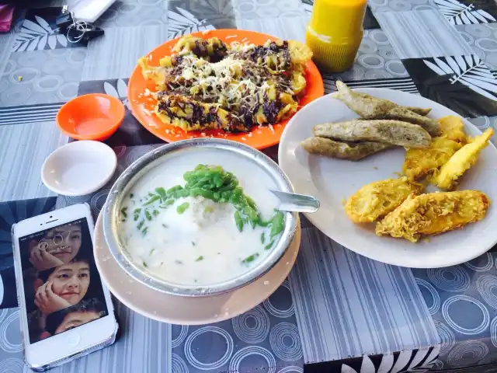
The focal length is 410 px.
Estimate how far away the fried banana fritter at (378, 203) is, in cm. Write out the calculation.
Edge pixels: (352, 222), (414, 181)
True size across the view: about 6.5 cm
Apparent size = sqrt((414 - 352)^2 + (222 - 181)^2) = 74 px
Distance from the camera = focal length * true size / apparent size = 410 * 6.5 / 74 = 36.0 cm
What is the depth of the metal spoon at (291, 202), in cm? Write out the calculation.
Edge pixels: (275, 196), (319, 202)
True size across the view: about 3.3 cm
Apparent size = sqrt((319 - 275)^2 + (202 - 196)^2) = 44 px
Distance from the camera = focal length * true size / apparent size = 410 * 3.3 / 44 = 30.8 cm
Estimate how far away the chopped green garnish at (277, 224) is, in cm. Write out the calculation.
Edge pixels: (277, 210), (277, 235)
True size across the view: about 1.8 cm
Apparent size = 235 - 210 = 25 px
Distance from the camera = focal length * true size / apparent size = 410 * 1.8 / 25 = 29.5 cm
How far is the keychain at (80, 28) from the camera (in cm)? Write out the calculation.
Edge pixels: (62, 6), (103, 33)
True size across the view: about 7.0 cm
Apparent size = sqrt((103 - 62)^2 + (33 - 6)^2) = 49 px
Distance from the camera = focal length * true size / apparent size = 410 * 7.0 / 49 = 58.6 cm
